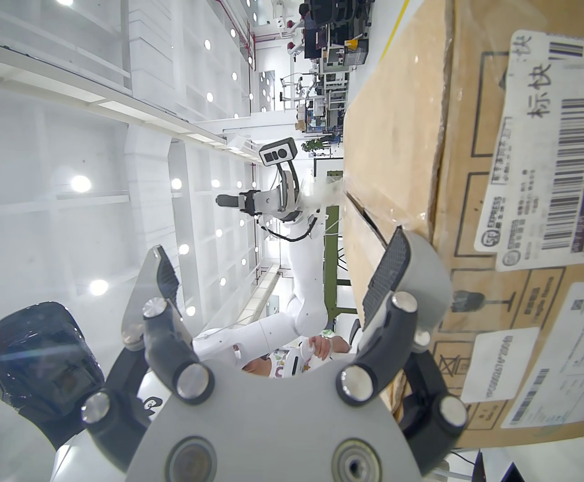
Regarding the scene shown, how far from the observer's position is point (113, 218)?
3.302 meters

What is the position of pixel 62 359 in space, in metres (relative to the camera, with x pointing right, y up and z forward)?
(-0.404, -0.241, 0.359)

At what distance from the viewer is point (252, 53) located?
6345 mm

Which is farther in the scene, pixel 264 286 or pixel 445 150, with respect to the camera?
pixel 264 286

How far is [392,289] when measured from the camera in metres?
0.078

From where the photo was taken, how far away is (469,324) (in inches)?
3.30

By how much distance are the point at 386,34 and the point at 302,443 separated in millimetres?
3419

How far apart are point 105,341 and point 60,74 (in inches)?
146.95

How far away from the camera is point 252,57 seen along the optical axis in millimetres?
6373

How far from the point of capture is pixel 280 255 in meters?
6.957

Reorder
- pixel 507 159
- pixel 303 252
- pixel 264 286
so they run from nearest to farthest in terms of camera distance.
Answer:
1. pixel 507 159
2. pixel 303 252
3. pixel 264 286

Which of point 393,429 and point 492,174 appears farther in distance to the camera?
point 492,174

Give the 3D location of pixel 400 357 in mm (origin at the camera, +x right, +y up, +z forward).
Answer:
(34, -38, 60)

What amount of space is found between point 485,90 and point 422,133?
2.2cm

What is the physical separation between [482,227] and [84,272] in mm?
4047

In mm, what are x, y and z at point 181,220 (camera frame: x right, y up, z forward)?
(-2210, 179, 4662)

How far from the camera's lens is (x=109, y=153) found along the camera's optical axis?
10.967 feet

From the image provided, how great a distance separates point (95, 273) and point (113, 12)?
13.067ft

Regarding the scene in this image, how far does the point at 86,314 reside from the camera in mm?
2837

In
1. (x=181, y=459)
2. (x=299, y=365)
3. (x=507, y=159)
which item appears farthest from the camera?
(x=299, y=365)

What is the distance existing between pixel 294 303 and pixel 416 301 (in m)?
0.562

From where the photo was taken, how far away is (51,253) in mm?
2533
